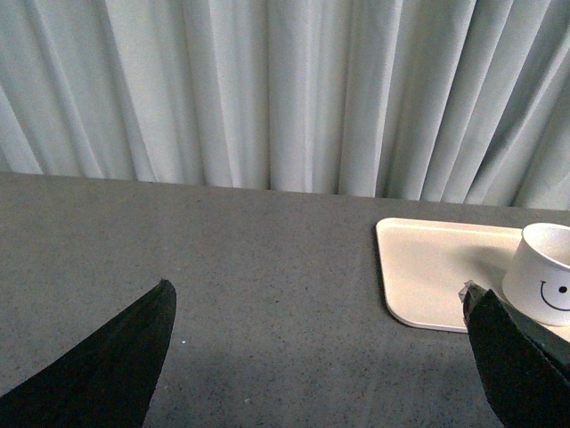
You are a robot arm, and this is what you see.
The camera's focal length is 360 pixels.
Q1. Between the spot at pixel (201,296) and the spot at pixel (371,150), how much farther out is the latter?
[A] 180mm [B] 85mm
A1. [A]

Q2. Along the viewing direction, how far away is the spot at pixel (247,386)?
[A] 189mm [B] 330mm [C] 577mm [D] 108mm
A2. [B]

Q3. Which is at a greater distance from the camera, the spot at pixel (44,240) or the spot at pixel (185,185)?
[A] the spot at pixel (185,185) [B] the spot at pixel (44,240)
A3. [A]

Q4. depth from camera for the spot at pixel (308,51)
[A] 535mm [B] 248mm
A4. [A]

Q5. Please determine how far apart the spot at pixel (185,185) and the spot at pixel (308,51) are.
[A] 678mm [B] 348mm [C] 179mm
A5. [B]

Q6. Tell me the distance from the viewpoint to the spot at pixel (273,104).
[A] 598mm [B] 849mm [C] 421mm [D] 296mm
A6. [A]

